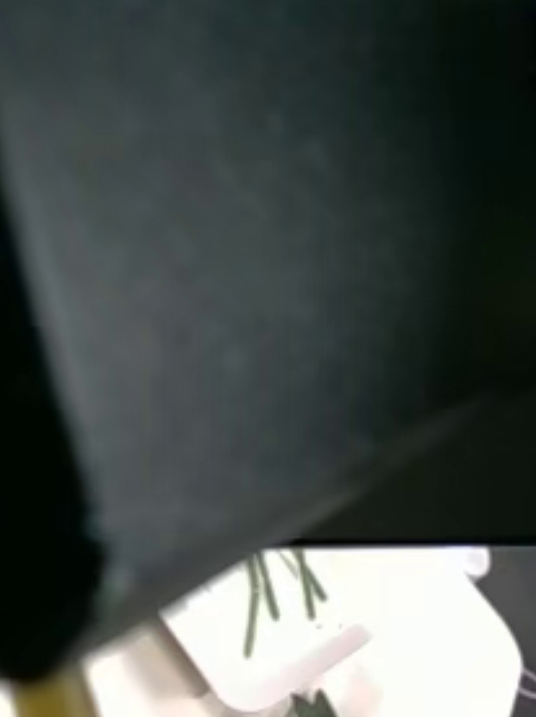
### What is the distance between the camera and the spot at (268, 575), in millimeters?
722

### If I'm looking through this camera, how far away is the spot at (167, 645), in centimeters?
60.8

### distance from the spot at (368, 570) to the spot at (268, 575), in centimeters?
11.3

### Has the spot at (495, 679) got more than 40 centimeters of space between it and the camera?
yes

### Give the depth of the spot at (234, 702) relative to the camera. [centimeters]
57.3

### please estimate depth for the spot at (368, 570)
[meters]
0.799

